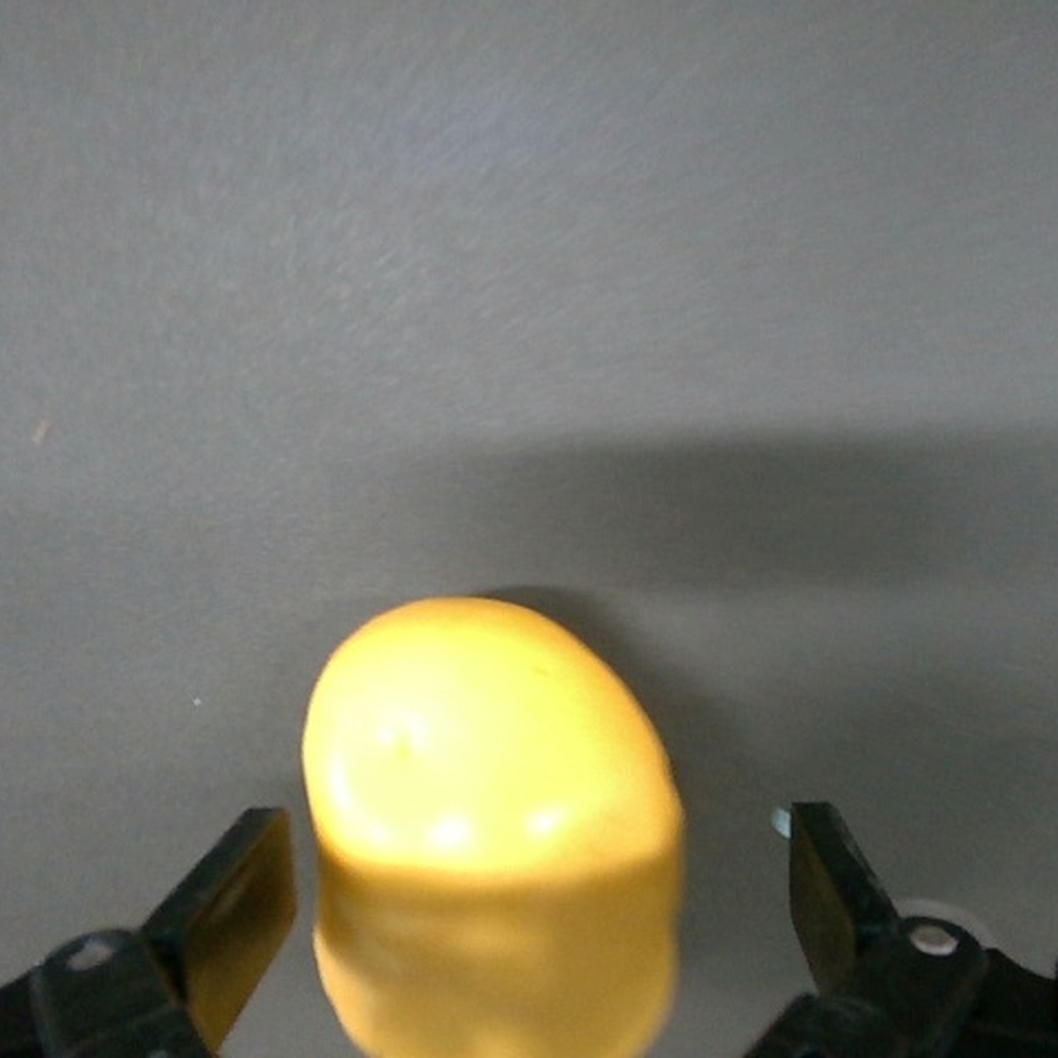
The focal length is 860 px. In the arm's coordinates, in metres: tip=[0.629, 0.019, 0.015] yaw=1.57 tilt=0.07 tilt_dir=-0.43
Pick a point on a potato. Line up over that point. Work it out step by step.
Potato: at (492, 818)
Spot straight below the gripper: (543, 861)
Gap right in the picture ≈ -0.004 m
Gap up in the picture ≈ 0.026 m
Picture right, in the arm's axes = (cos(yaw), sin(yaw)) = (cos(1.57), sin(1.57)) = (0.001, 1.000)
Picture up, in the arm's axes = (-sin(yaw), cos(yaw)) = (-1.000, 0.001)
Move = gap right * picture right + gap up * picture up = -0.004 * (0.001, 1.000) + 0.026 * (-1.000, 0.001) = (-0.026, -0.004) m
New position = tip + move = (0.629, 0.019) + (-0.026, -0.004) = (0.603, 0.015) m
Length of the move = sqrt((-0.026)^2 + (-0.004)^2) = 0.026 m
Lined up to begin with (within 0.02 m)? 0.026 >= 0.02, so no
